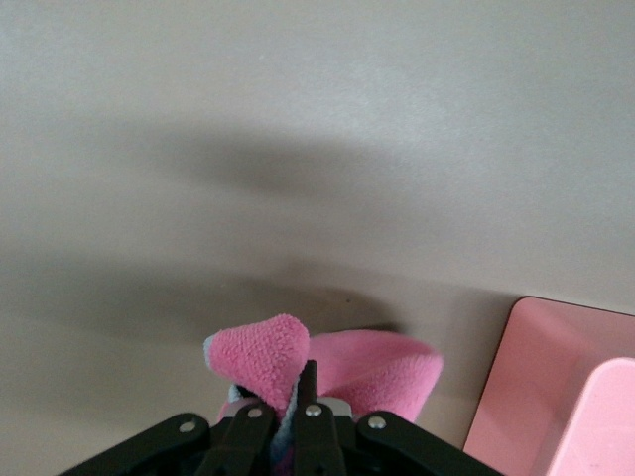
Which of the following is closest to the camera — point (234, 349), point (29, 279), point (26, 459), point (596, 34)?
point (234, 349)

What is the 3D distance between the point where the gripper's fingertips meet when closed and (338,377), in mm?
19

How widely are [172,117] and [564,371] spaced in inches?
11.27

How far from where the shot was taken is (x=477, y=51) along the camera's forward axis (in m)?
0.25

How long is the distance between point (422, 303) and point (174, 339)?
19.6 centimetres

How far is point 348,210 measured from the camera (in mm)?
275

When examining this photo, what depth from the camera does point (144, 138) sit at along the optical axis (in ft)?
0.88

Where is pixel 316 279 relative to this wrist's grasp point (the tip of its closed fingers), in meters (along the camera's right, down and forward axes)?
(0.008, -0.030, 0.125)

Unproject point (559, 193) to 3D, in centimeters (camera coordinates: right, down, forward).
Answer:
(16.7, -3.2, 26.7)

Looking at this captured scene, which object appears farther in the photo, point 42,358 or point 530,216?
point 42,358

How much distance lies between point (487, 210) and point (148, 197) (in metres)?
0.24

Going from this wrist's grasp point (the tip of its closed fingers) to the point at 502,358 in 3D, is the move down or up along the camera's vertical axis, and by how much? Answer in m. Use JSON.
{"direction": "down", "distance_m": 0.027}

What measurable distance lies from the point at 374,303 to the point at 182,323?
0.496 ft

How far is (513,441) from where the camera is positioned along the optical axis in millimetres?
239

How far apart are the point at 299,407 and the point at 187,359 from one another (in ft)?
0.71

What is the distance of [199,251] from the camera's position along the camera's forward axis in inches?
11.27

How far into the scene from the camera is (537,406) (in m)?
0.22

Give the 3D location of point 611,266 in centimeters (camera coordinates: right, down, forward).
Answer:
(21.3, 2.0, 27.8)

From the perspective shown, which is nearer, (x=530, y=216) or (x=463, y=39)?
(x=463, y=39)

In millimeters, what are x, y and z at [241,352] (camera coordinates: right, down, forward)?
(-28, 40, 136)

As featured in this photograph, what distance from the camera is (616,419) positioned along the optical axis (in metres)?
0.30

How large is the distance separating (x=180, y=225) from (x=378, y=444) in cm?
22.5

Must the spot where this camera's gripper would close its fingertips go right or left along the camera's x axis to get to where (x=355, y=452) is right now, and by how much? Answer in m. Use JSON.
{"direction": "right", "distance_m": 0.021}

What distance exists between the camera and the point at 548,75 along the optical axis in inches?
9.78

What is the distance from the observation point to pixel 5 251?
0.29 meters

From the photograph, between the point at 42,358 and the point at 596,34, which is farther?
the point at 42,358

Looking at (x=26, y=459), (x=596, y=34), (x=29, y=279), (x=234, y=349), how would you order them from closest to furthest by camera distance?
(x=234, y=349), (x=596, y=34), (x=29, y=279), (x=26, y=459)
